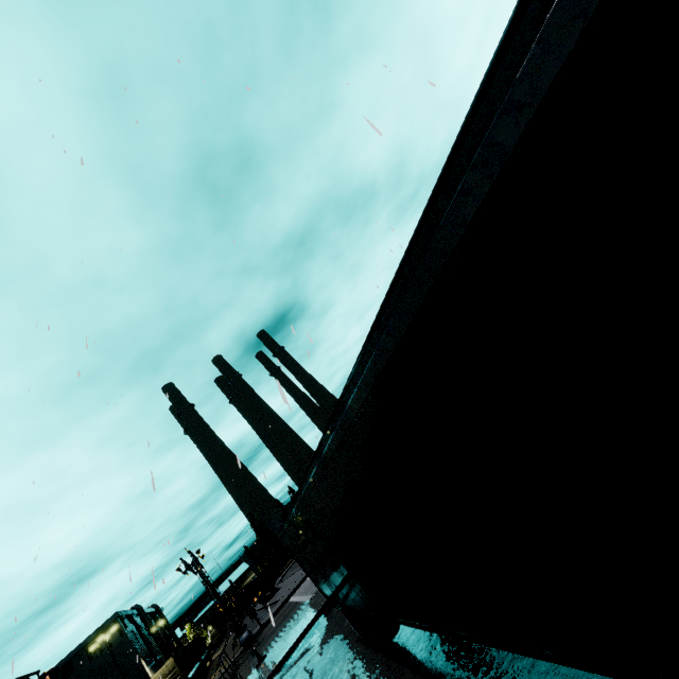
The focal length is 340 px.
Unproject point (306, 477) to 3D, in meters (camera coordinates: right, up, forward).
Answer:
(-0.56, -2.32, 5.68)

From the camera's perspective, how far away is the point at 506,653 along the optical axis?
5.30 metres

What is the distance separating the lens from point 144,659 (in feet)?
181

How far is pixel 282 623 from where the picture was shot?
24844mm

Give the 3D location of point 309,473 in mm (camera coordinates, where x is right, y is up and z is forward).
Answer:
(-483, -2145, 5426)

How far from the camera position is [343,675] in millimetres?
9711

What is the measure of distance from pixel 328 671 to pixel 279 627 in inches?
688

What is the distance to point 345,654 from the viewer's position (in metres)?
10.8

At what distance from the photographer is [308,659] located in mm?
13148

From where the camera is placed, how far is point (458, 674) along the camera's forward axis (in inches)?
229

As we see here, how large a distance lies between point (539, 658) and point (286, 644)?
18571 millimetres

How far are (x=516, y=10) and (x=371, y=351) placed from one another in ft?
6.31

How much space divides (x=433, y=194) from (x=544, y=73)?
0.56 metres

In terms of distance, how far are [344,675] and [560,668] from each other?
7.98 metres

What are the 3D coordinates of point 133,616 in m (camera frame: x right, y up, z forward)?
(-37.44, -50.33, 61.59)

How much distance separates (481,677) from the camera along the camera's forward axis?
17.6 ft

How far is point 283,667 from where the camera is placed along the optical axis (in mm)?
15156
